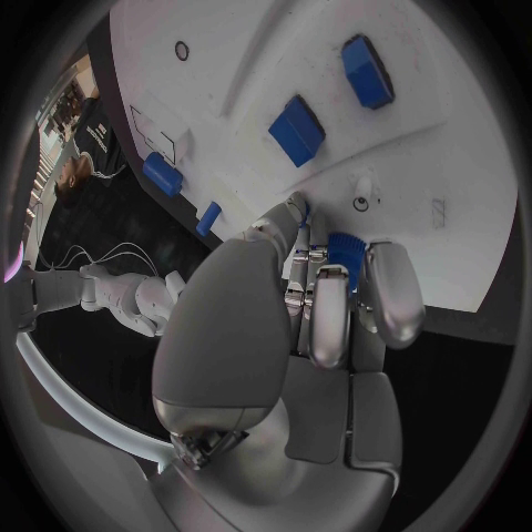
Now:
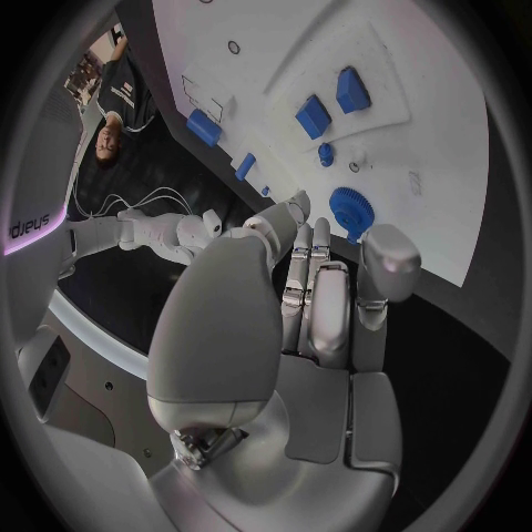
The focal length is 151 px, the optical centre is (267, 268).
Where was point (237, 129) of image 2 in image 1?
[198, 172]
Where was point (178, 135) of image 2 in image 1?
[145, 184]
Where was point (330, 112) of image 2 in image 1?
[323, 121]
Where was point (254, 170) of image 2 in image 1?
[220, 221]
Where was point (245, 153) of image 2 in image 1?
[208, 202]
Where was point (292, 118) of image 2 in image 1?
[264, 141]
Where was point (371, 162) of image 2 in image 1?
[379, 194]
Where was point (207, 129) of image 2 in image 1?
[165, 174]
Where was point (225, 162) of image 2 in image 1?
[191, 214]
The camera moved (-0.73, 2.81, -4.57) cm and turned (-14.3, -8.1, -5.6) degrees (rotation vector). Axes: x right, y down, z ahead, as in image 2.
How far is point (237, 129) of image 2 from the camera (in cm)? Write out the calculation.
Same point in image 1: (198, 172)
Lens distortion: too large to triangulate
Depth ≈ 18.3 cm
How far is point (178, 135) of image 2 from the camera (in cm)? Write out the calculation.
Same point in image 1: (145, 184)
Lens distortion: too large to triangulate
Depth ≈ 37.4 cm
